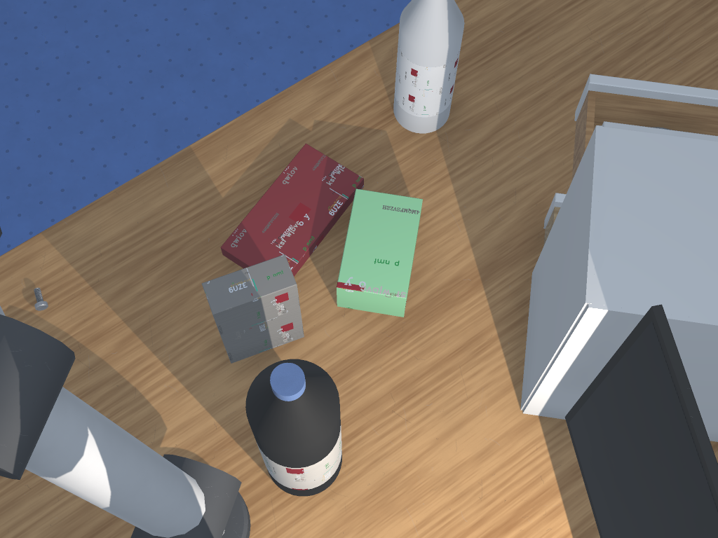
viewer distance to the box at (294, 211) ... 121.4cm
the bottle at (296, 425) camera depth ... 86.5cm
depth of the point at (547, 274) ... 107.0cm
